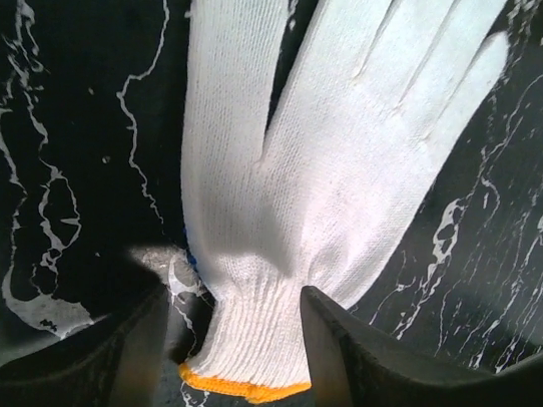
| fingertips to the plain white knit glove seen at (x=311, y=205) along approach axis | 3.3 cm |
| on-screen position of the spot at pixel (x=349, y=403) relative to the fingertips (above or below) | below |
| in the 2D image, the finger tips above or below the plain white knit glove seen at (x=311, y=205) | below |
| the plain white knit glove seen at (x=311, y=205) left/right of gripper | right |
